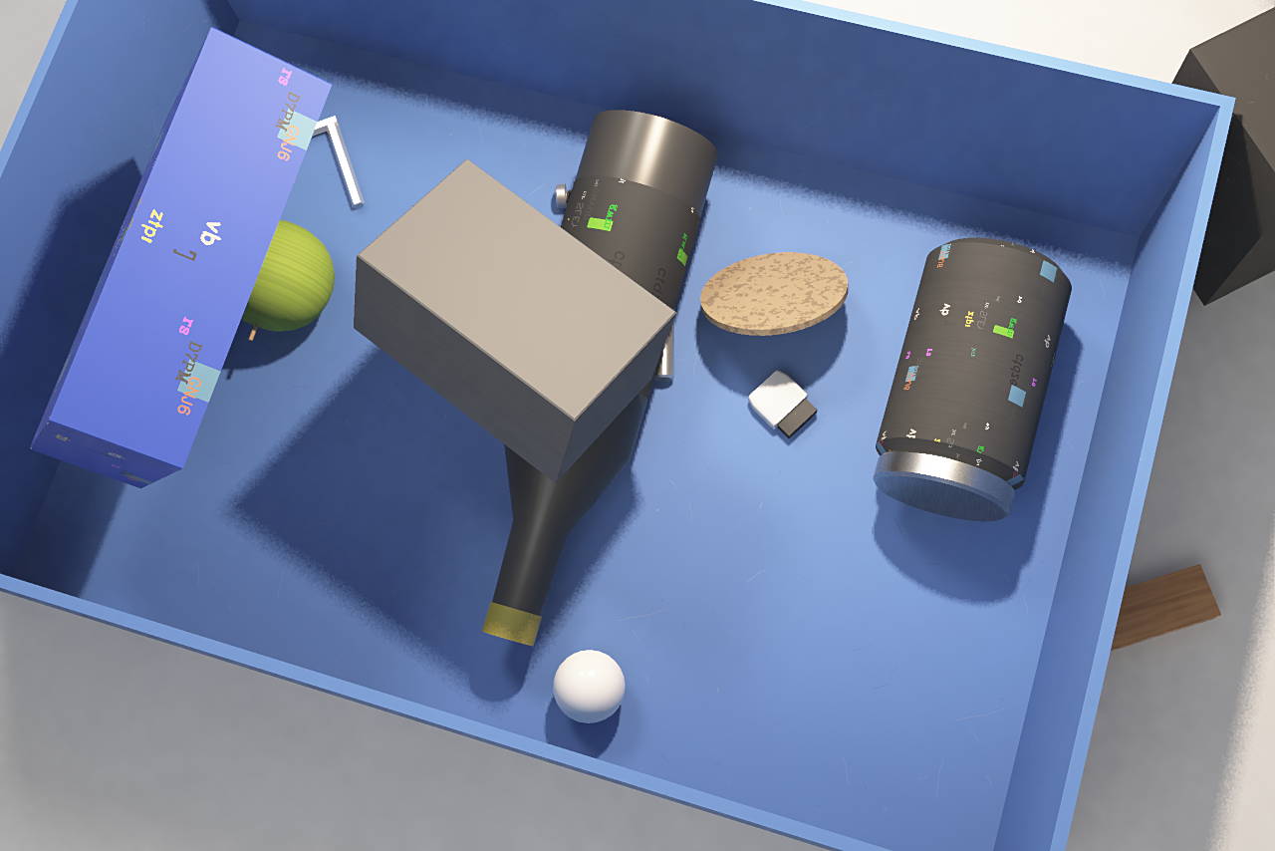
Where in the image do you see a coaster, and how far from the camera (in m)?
(774, 293), 0.876 m

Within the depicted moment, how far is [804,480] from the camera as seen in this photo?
87.9 cm

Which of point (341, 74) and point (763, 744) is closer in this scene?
point (763, 744)

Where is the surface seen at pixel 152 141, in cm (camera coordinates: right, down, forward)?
(-29.6, -17.4, 92.5)

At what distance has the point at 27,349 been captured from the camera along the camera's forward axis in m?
0.852

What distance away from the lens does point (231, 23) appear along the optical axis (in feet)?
3.220

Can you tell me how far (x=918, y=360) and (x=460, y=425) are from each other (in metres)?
0.274

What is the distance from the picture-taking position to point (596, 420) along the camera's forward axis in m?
0.772

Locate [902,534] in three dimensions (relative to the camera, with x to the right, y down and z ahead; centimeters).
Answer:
(15.2, 6.2, 86.6)

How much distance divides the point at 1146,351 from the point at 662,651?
0.309 metres

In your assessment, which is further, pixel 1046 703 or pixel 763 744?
pixel 763 744

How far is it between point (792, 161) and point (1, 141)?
513mm

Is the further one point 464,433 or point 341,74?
point 341,74

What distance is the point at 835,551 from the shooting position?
867mm

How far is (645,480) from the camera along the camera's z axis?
0.887 meters

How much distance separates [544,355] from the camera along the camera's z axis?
74.3cm

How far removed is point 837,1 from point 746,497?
33.0cm

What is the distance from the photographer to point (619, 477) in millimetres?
888

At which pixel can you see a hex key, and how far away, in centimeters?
(342,158), 95.1 centimeters
